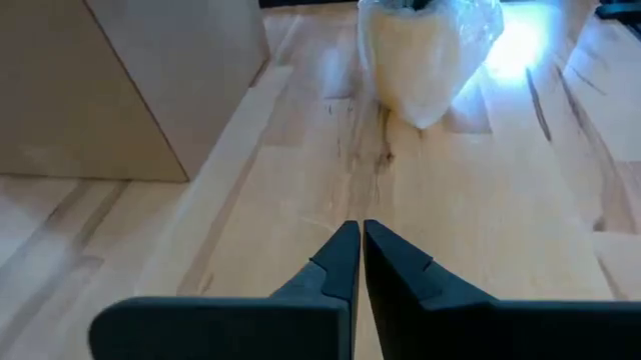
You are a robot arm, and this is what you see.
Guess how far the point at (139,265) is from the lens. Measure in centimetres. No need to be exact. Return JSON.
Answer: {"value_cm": 25}
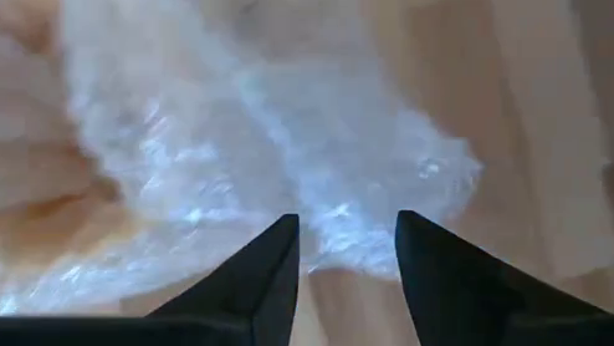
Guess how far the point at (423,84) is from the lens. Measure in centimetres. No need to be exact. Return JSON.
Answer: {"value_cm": 21}
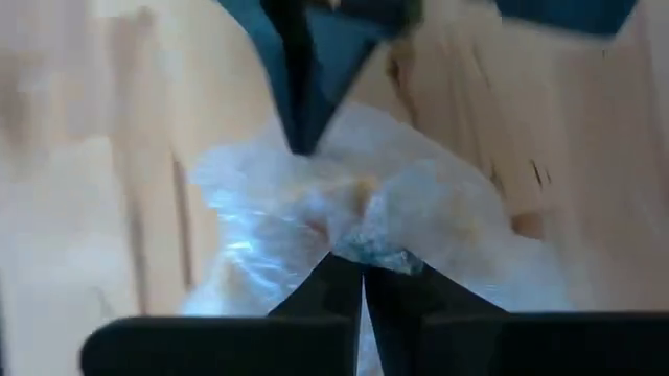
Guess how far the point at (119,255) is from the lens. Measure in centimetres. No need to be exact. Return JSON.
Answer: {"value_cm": 21}
